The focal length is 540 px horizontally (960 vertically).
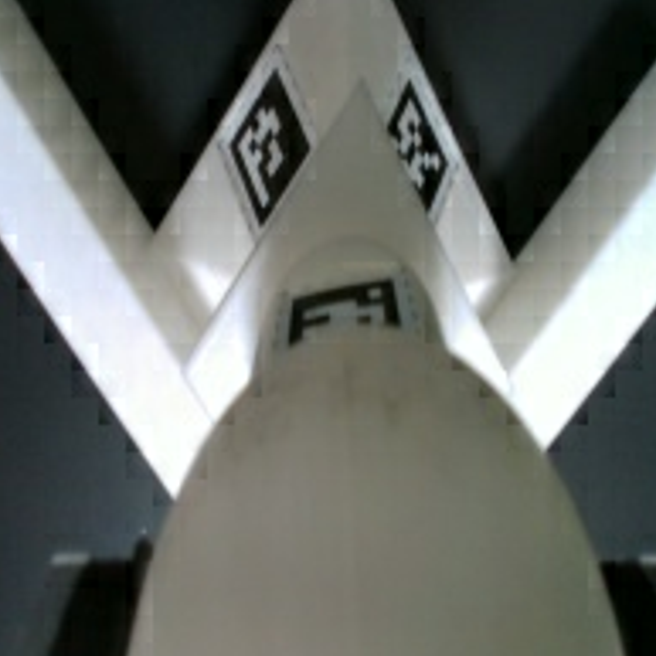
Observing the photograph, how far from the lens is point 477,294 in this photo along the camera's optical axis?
17.8 centimetres

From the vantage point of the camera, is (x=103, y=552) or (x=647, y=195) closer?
(x=647, y=195)

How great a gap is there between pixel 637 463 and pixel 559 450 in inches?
1.25

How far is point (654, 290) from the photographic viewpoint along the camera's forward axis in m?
0.163

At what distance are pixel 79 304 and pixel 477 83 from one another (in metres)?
0.130

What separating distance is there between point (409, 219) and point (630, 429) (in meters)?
0.136

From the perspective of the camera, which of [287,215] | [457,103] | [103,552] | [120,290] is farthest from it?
[103,552]

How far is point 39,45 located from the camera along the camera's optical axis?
0.165m

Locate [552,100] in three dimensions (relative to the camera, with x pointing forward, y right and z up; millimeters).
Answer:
(180, 75, 43)

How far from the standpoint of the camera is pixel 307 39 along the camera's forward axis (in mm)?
161

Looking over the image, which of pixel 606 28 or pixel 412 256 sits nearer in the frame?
pixel 412 256

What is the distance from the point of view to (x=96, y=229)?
15.3cm

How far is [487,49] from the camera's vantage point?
175 millimetres

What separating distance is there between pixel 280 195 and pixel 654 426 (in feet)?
0.504

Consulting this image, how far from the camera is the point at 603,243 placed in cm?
16.0

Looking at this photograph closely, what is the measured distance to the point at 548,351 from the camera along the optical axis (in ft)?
0.544

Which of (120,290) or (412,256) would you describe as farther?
(120,290)

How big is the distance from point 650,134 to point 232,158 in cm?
12.7

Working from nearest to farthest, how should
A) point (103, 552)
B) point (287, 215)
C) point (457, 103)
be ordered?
point (287, 215) < point (457, 103) < point (103, 552)

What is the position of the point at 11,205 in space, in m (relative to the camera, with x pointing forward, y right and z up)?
(0.148, -0.088, 0.019)

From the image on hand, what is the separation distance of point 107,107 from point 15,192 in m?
0.035

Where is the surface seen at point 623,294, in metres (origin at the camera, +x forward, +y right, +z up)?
(0.163, 0.089, 0.006)

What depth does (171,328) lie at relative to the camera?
0.551 feet
